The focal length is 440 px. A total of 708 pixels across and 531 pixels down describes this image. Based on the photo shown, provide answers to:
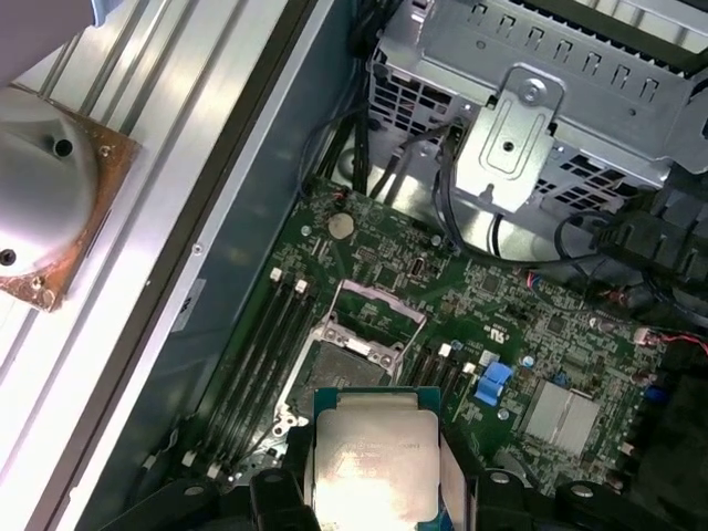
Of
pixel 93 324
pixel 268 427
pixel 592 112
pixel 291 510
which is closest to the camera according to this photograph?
pixel 291 510

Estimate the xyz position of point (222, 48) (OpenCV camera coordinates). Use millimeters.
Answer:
(-110, -190, 374)

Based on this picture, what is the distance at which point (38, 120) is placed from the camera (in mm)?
322

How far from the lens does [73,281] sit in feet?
1.181

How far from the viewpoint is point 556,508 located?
107mm

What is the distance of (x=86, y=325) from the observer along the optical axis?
358 mm

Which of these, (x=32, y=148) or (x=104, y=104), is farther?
(x=104, y=104)

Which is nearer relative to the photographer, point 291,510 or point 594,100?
point 291,510

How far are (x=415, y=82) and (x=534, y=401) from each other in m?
0.239

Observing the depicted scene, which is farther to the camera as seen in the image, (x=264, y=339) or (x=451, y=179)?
(x=264, y=339)

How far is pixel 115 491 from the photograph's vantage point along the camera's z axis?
0.819 feet

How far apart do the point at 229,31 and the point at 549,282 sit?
0.337 m

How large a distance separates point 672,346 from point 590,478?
11.6 cm

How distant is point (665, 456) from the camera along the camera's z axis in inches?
11.41

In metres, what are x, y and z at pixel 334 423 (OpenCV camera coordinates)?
(-0.006, 0.053, 0.151)

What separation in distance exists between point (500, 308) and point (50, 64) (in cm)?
42.9

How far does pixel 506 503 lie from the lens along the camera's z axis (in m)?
0.099

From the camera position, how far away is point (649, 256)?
261mm

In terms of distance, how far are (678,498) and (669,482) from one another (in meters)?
0.012

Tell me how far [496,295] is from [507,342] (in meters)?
0.036

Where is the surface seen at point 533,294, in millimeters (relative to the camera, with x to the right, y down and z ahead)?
(139, 19, 335)

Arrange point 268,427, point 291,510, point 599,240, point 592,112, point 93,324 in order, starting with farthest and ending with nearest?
point 93,324 > point 268,427 > point 599,240 > point 592,112 > point 291,510

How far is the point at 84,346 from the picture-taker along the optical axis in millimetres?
357
